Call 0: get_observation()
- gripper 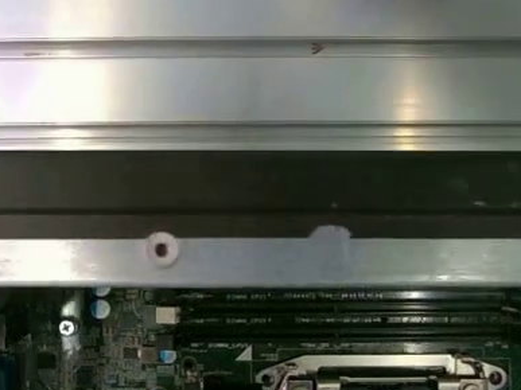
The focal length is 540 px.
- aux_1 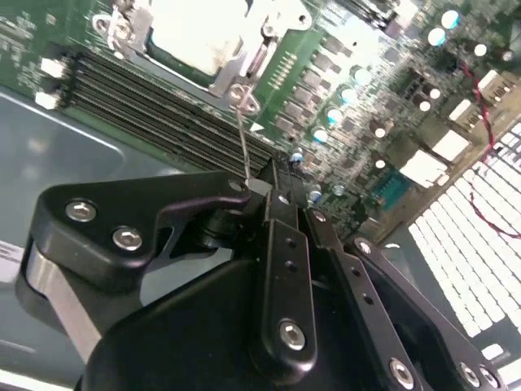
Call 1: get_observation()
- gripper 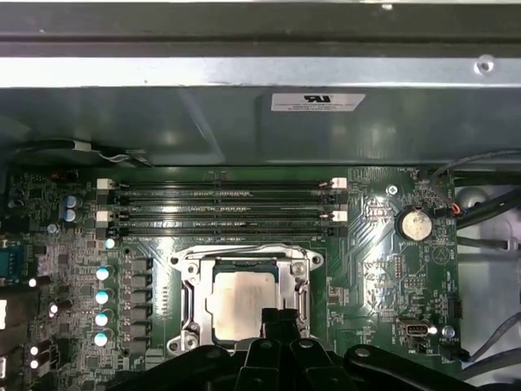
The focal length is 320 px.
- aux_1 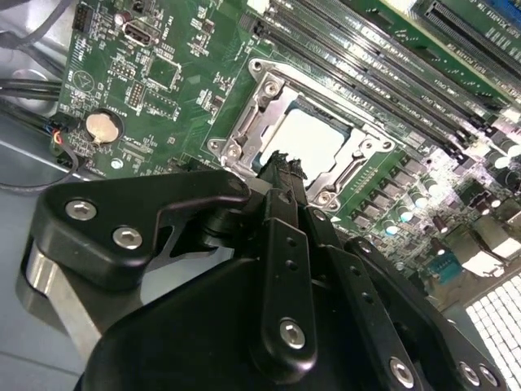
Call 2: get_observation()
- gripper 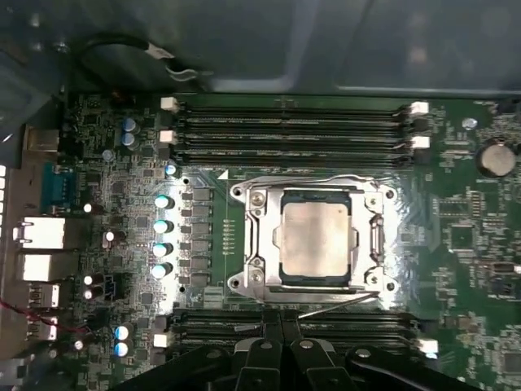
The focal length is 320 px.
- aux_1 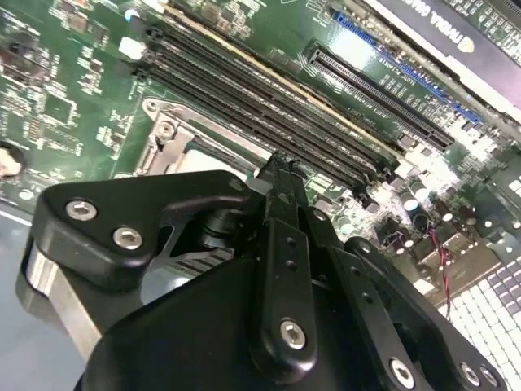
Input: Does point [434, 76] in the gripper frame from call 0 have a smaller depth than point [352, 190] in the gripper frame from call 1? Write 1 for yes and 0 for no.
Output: 0
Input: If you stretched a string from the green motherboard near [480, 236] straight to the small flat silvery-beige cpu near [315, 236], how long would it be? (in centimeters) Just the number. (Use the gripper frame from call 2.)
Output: 10.4
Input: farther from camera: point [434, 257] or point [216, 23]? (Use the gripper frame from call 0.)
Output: point [216, 23]
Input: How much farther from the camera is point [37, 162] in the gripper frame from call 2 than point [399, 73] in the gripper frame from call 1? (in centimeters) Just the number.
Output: 11.2
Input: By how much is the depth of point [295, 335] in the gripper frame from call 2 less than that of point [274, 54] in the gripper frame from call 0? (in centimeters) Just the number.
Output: 13.4
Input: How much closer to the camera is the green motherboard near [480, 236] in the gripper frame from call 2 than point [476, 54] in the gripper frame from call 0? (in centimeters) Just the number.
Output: 7.3
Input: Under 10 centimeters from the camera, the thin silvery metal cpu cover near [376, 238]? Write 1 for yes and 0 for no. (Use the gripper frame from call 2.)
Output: 0
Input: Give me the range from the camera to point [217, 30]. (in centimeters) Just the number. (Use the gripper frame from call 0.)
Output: 25.5
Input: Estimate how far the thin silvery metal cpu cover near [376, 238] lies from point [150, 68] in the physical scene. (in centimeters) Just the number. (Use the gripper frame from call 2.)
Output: 16.3
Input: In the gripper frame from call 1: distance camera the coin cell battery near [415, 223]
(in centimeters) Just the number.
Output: 21.1
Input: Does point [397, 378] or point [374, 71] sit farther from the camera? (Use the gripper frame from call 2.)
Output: point [374, 71]
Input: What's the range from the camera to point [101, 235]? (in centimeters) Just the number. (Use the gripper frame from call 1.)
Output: 19.7
